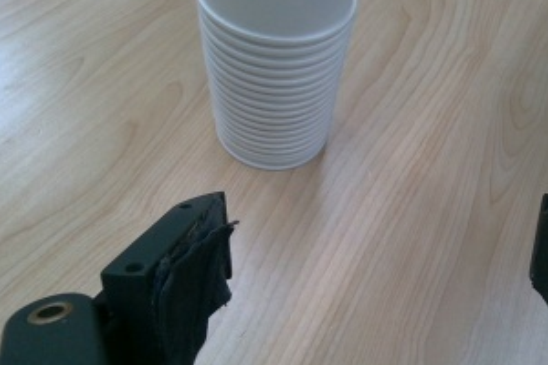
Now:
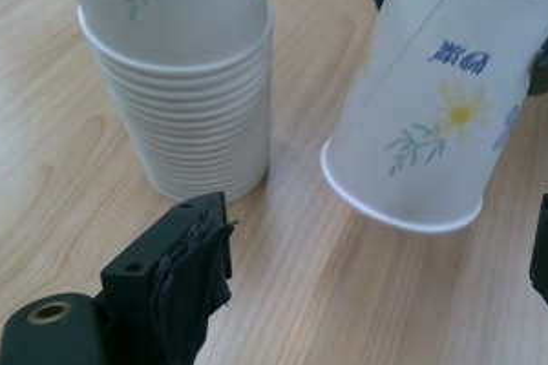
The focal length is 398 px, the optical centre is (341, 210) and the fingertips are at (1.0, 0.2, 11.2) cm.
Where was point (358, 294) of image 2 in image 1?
[403, 260]
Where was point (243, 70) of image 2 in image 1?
[323, 48]
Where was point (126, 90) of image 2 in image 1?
[217, 48]
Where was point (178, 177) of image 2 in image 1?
[248, 139]
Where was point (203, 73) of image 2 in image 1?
[287, 45]
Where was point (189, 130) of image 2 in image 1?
[264, 95]
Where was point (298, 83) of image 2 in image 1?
[357, 66]
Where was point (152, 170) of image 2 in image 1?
[225, 131]
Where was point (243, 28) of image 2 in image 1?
[332, 9]
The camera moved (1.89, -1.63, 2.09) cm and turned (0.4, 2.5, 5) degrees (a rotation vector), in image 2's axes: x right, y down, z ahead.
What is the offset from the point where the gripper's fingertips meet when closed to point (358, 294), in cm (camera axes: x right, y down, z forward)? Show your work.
Same point in image 1: (403, 260)
Lens distortion: small
With the camera's turn undone = (403, 260) rotated by (-0.4, -2.5, -5) degrees = (390, 258)
Disparity in y = 258 − 294 = -36 px
Pixels from centre = 258 − 210 = 48 px
Depth = (focal length × move down − pixels from centre × move ahead) ÷ disparity = (398 × (-1.63) − 48 × 2.09) ÷ (-36) = (-648.74 − 100.32) ÷ (-36) = -749.06 ÷ (-36) = 20.8 cm
Right of the camera = (x − centre x) × depth ÷ focal length = (358 − 341) × 20.8 ÷ 398 = 0.9 cm
Down from the camera = (y − centre y) × depth ÷ focal length = (294 − 210) × 20.8 ÷ 398 = 4.4 cm
From the fingertips = (right, down, depth) − fingertips = (0.9, 4.4, 20.8) − (1.0, 0.2, 11.2) = (-0.1, 4.2, 9.6) cm
Between the fingers? no
